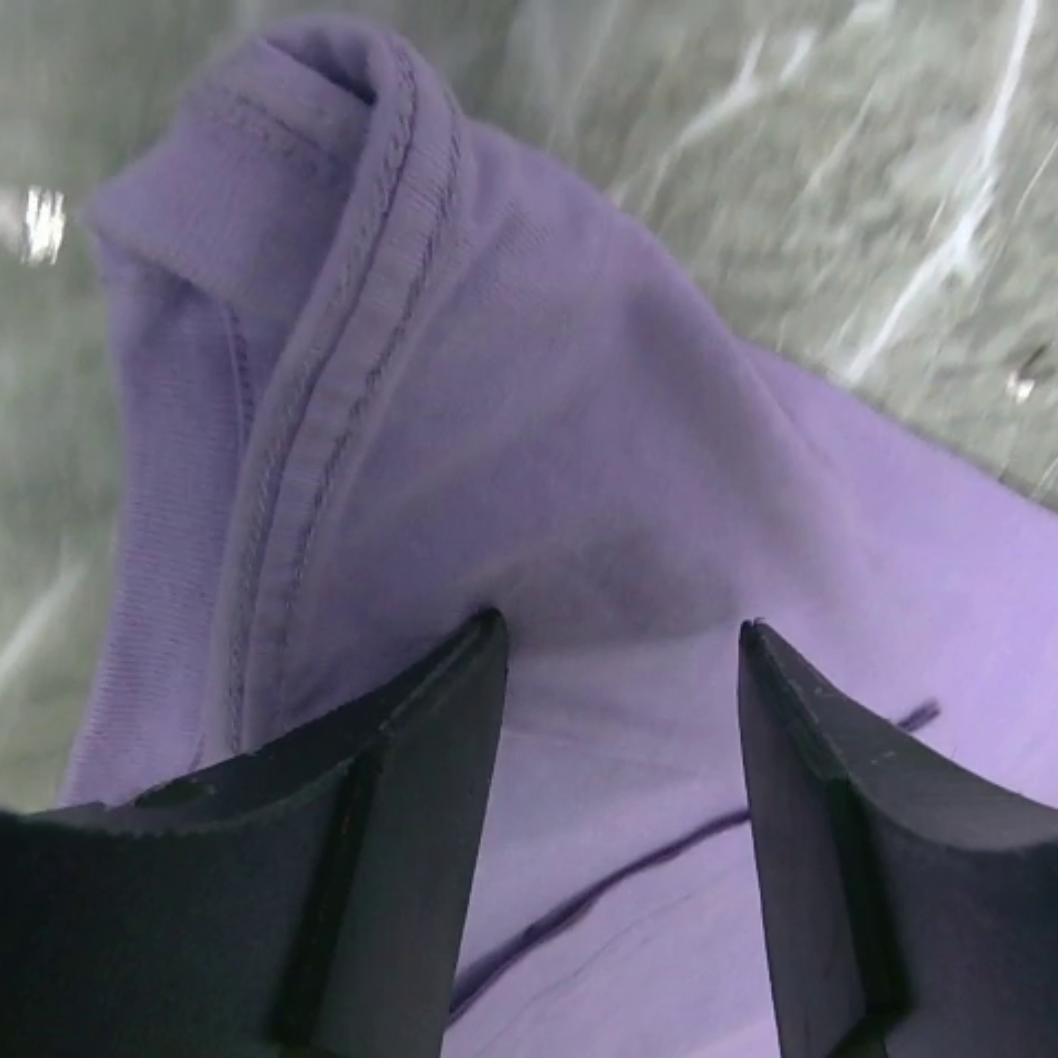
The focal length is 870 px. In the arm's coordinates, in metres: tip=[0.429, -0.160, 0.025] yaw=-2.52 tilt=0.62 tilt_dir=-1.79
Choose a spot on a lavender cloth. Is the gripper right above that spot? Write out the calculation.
Lavender cloth: pixel (430, 391)
Spot straight below the gripper: (594, 610)
Error right in the picture ≈ -0.026 m
Error up in the picture ≈ 0.047 m
Picture right, in the arm's axes = (cos(yaw), sin(yaw)) = (cos(-2.52), sin(-2.52)) = (-0.813, -0.582)
Picture up, in the arm's axes = (-sin(yaw), cos(yaw)) = (0.582, -0.813)
Move = error right * picture right + error up * picture up = -0.026 * (-0.813, -0.582) + 0.047 * (0.582, -0.813) = (0.048, -0.023) m
Target = tip + move = (0.429, -0.160) + (0.048, -0.023) = (0.477, -0.183) m
Distance to move = sqrt(0.048^2 + (-0.023)^2) = 0.053 m
Lined up (within 0.02 m)? 0.053 >= 0.02, so no
